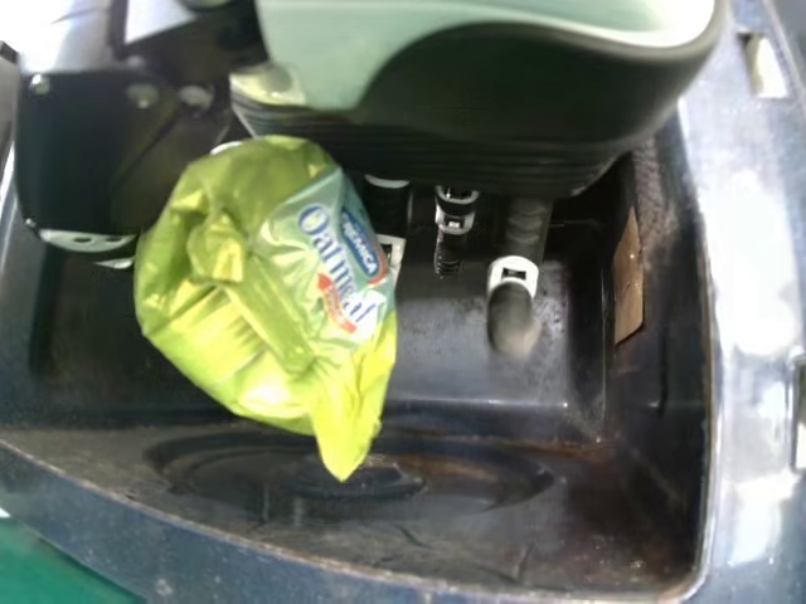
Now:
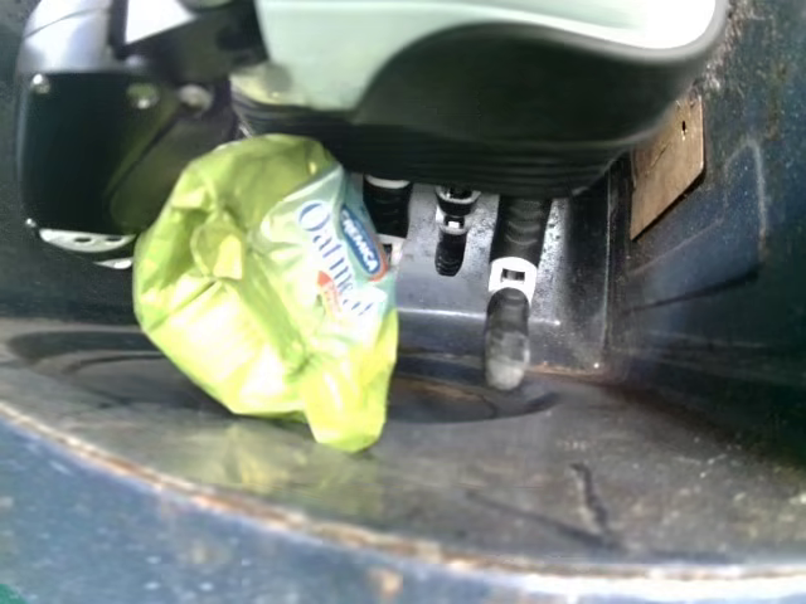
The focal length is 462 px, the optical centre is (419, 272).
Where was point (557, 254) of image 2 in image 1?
[562, 345]
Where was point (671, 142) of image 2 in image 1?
[632, 283]
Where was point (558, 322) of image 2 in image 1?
[566, 404]
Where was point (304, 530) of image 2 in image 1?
[390, 579]
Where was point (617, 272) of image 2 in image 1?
[610, 364]
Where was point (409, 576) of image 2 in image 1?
[433, 595]
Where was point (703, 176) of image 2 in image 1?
[644, 326]
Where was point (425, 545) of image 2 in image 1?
[439, 582]
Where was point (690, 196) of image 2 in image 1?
[640, 334]
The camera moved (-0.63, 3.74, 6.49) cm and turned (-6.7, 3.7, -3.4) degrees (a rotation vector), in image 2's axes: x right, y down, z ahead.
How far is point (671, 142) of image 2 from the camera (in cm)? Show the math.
In image 1: (632, 283)
Lens distortion: too large to triangulate
Depth ≈ 16.4 cm
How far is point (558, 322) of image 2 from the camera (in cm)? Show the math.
In image 1: (566, 404)
Lens distortion: too large to triangulate
Depth ≈ 33.2 cm
